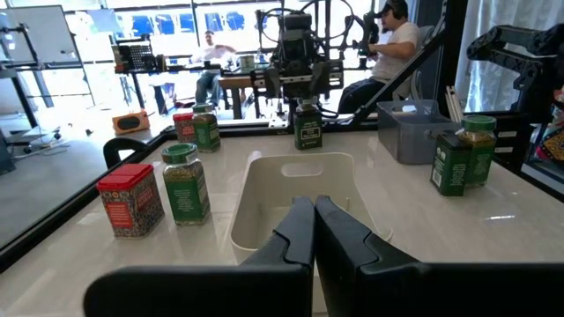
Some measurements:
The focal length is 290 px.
Query: If the green-capped jar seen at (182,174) is handed over to where the black boxy spice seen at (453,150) sits, which way does it travel in the image, right or left?
Result: Right.
Query: If the photo were cut vertically halfway between the black boxy spice and the green-capped jar, would the green-capped jar be on the left or right piece?
Result: Left.
